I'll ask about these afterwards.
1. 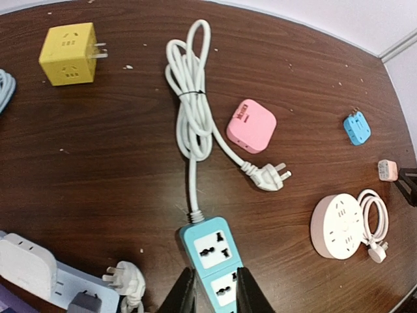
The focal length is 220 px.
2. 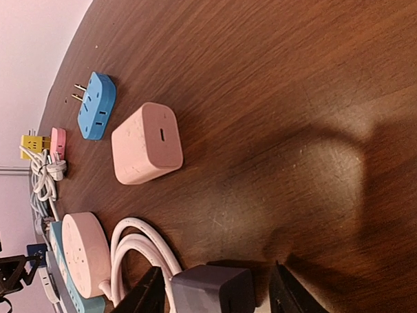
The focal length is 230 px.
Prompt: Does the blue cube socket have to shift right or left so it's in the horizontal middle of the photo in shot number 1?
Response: Left.

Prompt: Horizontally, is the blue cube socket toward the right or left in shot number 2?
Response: Left.

